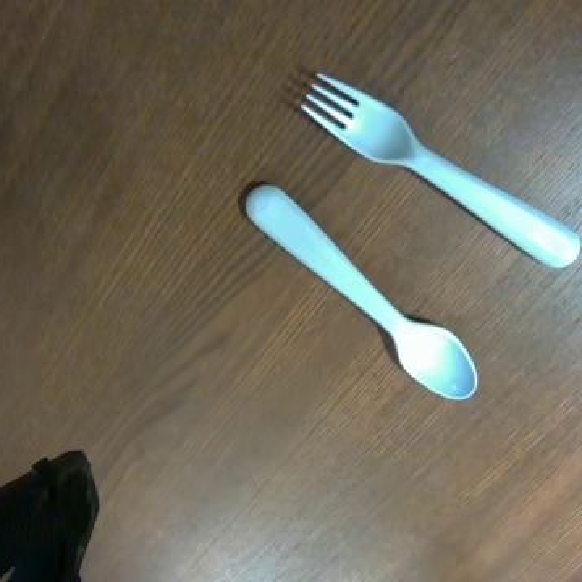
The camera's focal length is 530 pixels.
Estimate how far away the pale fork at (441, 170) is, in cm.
26.9
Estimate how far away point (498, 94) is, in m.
0.251
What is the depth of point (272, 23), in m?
0.239
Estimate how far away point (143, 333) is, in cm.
29.1
